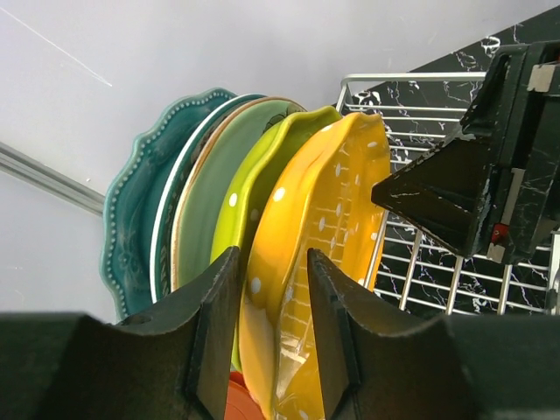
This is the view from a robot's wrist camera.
Query: If only the right half of the picture were kept, would the part of the dish rack at 520,297 be cropped out?
Result: no
Query: Suppose you trimmed away the right half of the picture. Would most of the teal scalloped plate at 133,199 remain?
Result: yes
Query: If you kept only the pixel columns with index above width / 2, would the part of the dish rack at 520,297 still be visible?
Result: yes
